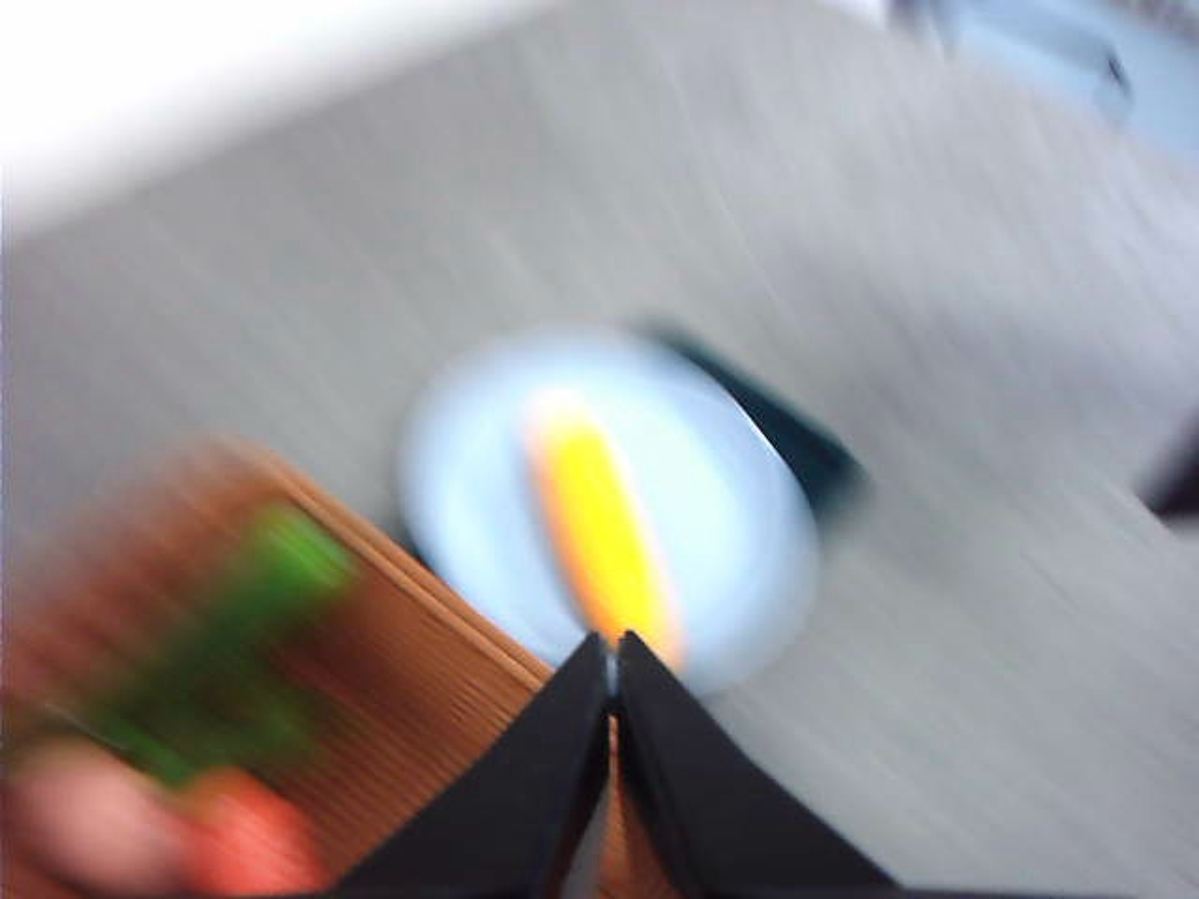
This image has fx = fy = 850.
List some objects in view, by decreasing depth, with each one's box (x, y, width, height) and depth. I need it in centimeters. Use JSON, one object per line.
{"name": "white plate", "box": [399, 332, 418, 361], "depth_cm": 46.8}
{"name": "yellow banana", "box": [528, 391, 154, 278], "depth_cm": 43.6}
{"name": "brown wooden box", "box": [4, 442, 669, 455], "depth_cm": 37.3}
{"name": "green vegetable", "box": [84, 506, 268, 279], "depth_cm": 35.1}
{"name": "red tomato", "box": [184, 770, 146, 125], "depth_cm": 31.6}
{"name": "pink round object", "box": [9, 740, 175, 157], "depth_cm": 31.3}

